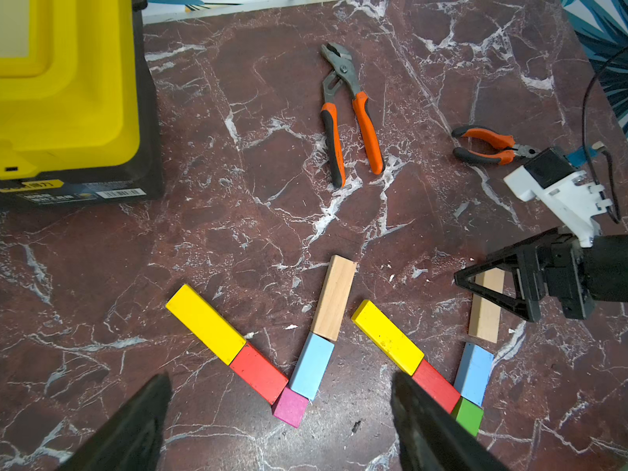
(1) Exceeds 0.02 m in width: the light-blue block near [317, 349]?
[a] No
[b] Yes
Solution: b
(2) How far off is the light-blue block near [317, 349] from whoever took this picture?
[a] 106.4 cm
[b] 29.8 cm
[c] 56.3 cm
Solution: b
